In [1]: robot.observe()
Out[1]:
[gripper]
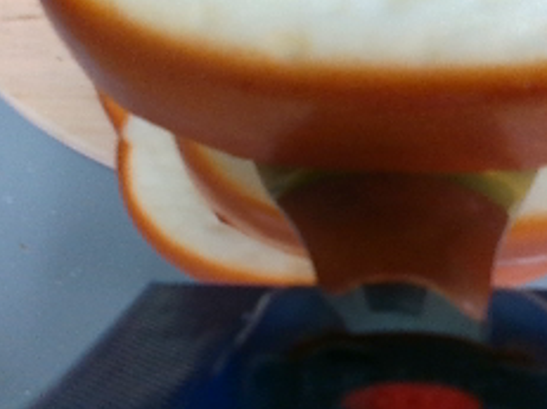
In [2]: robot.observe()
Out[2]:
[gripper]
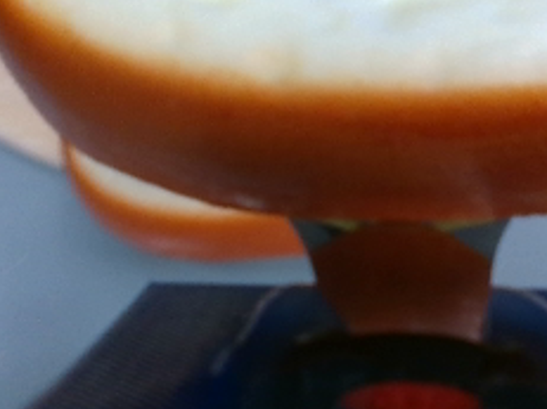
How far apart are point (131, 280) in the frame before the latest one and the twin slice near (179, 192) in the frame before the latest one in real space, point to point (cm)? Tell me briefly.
Just about 4 centimetres.
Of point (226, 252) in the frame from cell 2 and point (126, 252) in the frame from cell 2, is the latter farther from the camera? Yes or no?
yes
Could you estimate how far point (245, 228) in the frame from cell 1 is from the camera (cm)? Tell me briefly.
Maybe 11 centimetres.
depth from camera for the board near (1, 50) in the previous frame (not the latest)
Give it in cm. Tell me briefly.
Approximately 15 centimetres.
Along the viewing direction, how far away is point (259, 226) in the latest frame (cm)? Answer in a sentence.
The depth is 14 centimetres.
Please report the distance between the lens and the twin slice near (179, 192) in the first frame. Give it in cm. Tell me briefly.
Somewhere near 12 centimetres.
